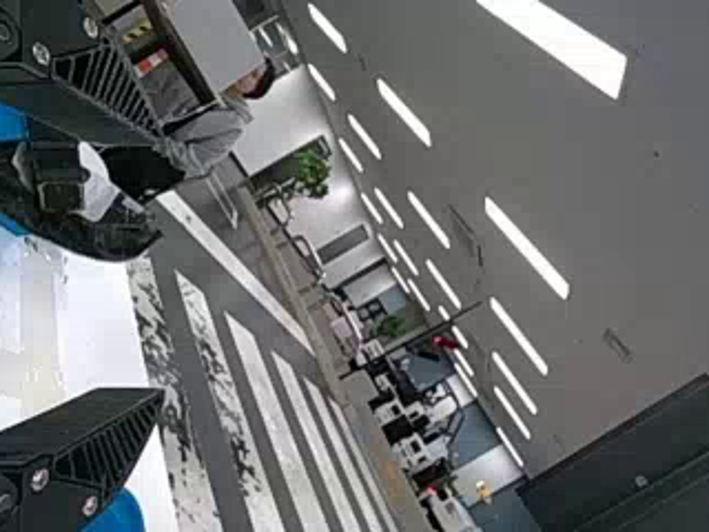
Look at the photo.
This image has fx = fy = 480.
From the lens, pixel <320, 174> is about 8.56 m away.
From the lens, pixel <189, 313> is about 3.17 m away.
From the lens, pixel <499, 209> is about 4.77 m away.
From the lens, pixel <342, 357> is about 7.70 m away.
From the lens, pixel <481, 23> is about 3.37 m away.
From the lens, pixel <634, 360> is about 3.95 m away.
